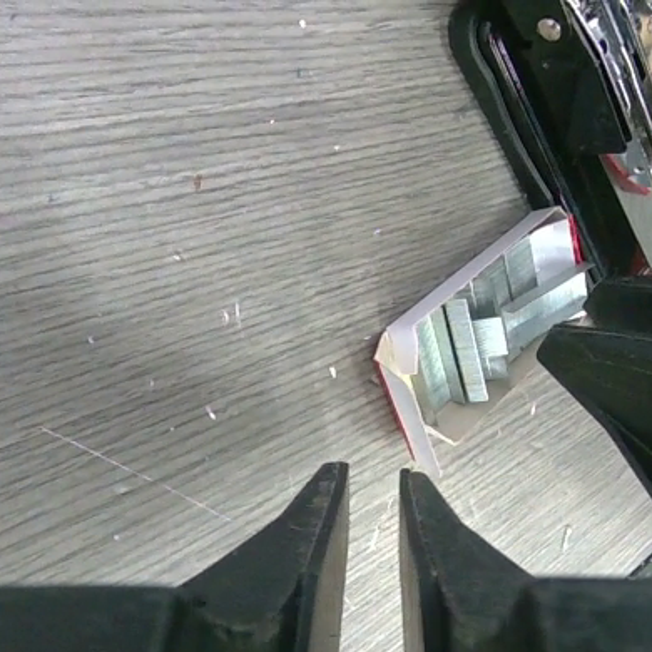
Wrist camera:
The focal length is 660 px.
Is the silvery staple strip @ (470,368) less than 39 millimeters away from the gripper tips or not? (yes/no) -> No
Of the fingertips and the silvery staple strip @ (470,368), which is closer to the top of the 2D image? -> The silvery staple strip @ (470,368)
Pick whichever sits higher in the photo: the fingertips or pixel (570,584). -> The fingertips
